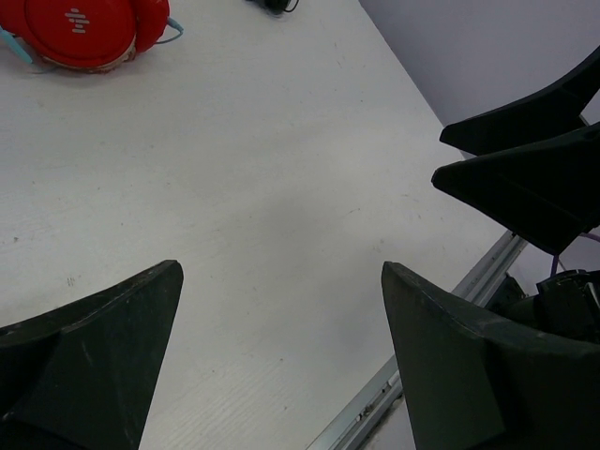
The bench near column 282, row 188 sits 399 millimetres from the camera.
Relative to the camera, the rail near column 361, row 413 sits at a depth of 340 millimetres.
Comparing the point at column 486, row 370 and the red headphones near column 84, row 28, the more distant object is the red headphones near column 84, row 28.
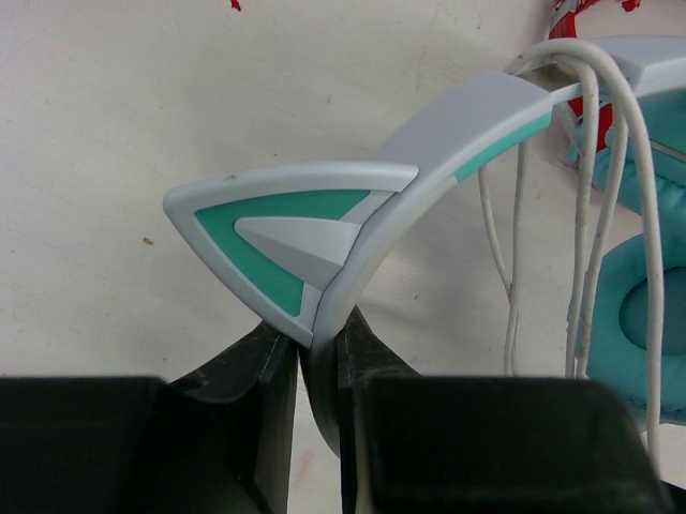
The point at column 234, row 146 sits 280 millimetres from the camera.
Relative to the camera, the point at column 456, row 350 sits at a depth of 306 millimetres.
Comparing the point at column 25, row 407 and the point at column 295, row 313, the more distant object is the point at column 295, row 313.
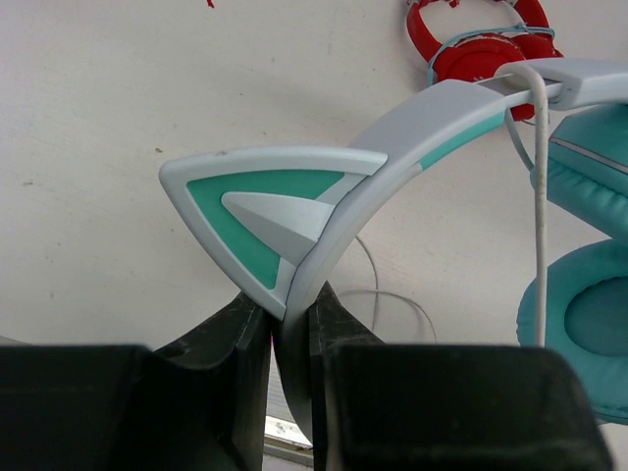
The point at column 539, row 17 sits 436 millimetres from the camera.
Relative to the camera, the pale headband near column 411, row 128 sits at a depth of 95 millimetres.
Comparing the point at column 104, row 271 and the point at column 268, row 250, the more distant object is the point at column 104, row 271.
